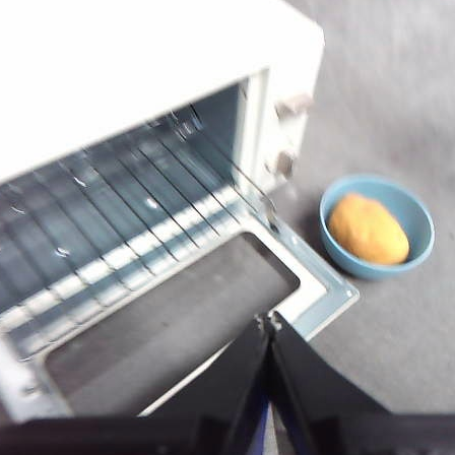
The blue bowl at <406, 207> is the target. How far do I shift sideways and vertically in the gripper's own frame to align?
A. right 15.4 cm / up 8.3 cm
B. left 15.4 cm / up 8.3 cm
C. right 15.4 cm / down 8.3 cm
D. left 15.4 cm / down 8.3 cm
C
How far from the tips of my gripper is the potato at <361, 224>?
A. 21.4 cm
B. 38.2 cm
B
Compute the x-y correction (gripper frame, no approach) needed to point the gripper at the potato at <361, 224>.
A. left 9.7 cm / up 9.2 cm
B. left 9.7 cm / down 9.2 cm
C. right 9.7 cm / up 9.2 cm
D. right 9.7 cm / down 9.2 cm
D
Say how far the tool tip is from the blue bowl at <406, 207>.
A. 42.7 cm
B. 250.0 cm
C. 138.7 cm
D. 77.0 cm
A
